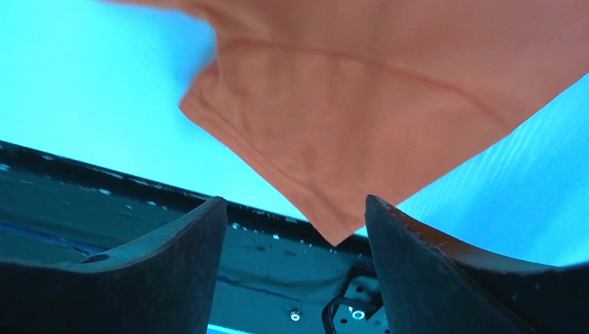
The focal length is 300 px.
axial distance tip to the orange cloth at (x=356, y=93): 7 centimeters
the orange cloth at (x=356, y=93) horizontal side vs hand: Right
